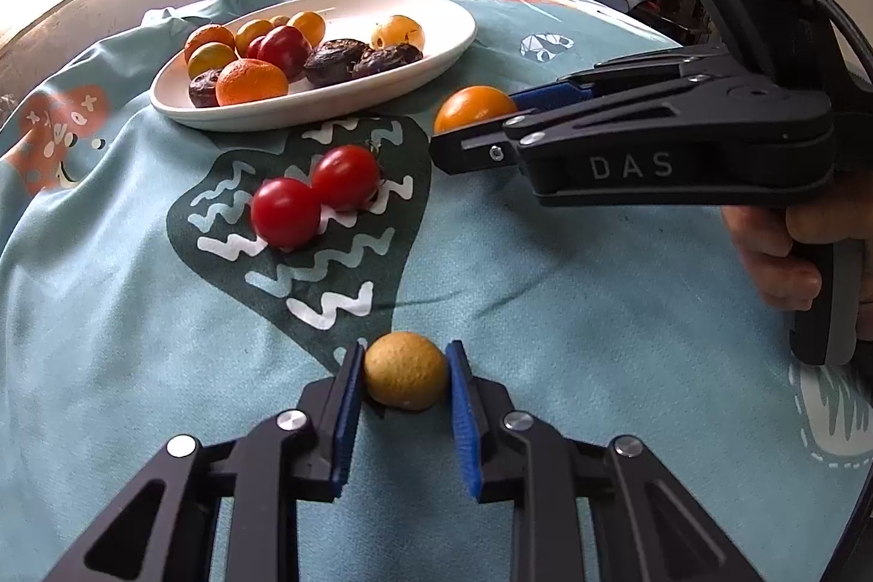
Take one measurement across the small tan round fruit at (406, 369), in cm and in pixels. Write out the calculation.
Physical size: about 2.5 cm
Endpoints: (406, 331), (406, 411)
Size in the image = 411 - 331 = 80 px
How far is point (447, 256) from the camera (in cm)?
15.4
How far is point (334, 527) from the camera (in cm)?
9.3
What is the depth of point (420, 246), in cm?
15.8
